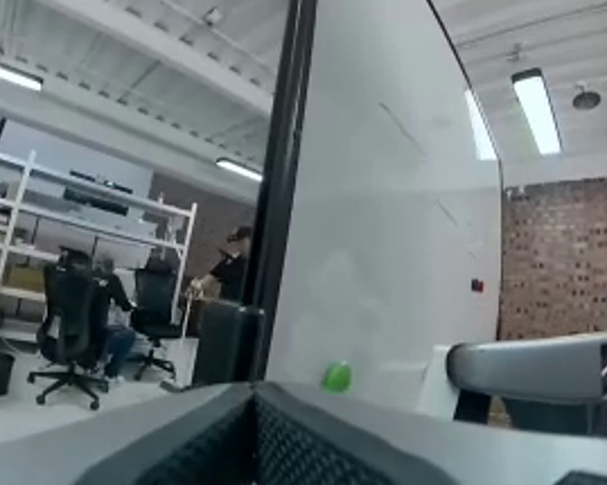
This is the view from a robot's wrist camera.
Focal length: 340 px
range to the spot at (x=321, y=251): 10.0 inches
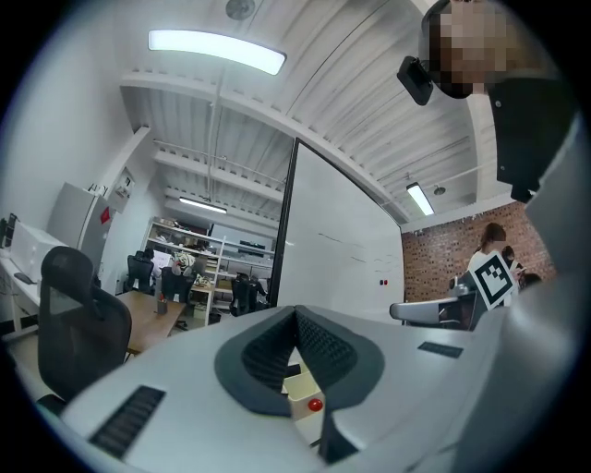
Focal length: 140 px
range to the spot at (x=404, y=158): 70.2 inches
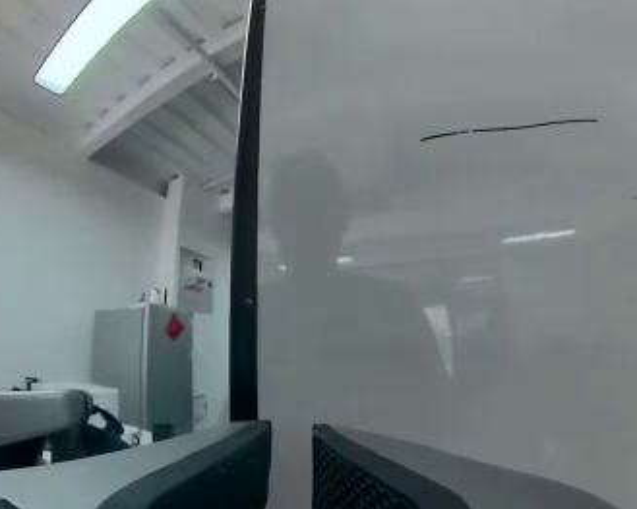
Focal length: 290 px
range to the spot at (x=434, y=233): 6.4 inches
